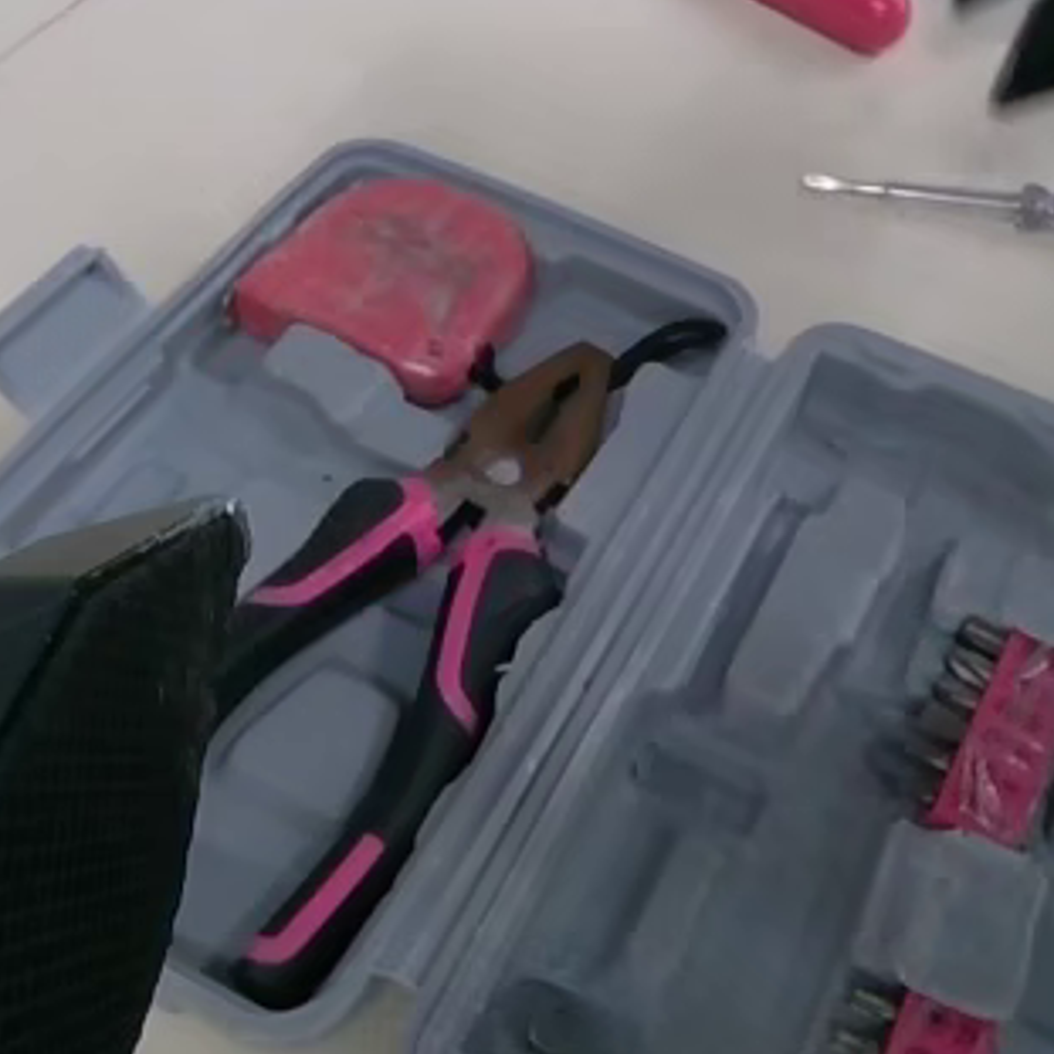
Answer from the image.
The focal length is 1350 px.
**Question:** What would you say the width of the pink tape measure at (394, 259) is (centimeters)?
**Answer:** roughly 5.9 cm

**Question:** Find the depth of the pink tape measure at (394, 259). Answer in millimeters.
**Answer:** roughly 320 mm

